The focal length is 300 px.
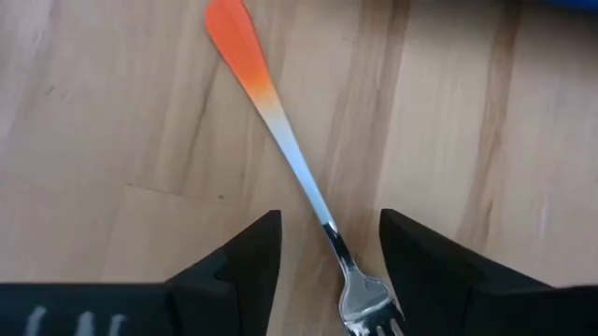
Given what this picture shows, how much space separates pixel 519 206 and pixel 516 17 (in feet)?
0.266

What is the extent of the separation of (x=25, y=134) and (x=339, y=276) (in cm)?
13.3

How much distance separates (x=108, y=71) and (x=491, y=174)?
0.159 meters

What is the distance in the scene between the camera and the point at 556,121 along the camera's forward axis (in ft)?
0.403

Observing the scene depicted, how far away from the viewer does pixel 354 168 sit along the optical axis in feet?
0.388

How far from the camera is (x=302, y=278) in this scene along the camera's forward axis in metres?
0.113

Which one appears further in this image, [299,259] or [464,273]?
[299,259]

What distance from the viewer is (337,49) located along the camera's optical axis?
12.4 centimetres

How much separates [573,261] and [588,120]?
58 millimetres

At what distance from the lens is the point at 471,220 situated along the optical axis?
11.7cm

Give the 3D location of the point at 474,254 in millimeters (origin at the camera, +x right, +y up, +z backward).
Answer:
(40, -20, -69)

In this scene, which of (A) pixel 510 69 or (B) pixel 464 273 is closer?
(B) pixel 464 273

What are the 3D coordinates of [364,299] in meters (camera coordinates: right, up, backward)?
(0.024, -0.048, -0.110)

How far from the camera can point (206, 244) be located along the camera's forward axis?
0.371 ft

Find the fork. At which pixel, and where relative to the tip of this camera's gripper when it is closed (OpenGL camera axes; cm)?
(281,140), offset (-1.8, 3.0, -0.8)

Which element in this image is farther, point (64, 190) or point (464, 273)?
point (64, 190)

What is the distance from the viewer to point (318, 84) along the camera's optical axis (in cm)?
12.2

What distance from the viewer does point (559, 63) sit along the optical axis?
126 mm
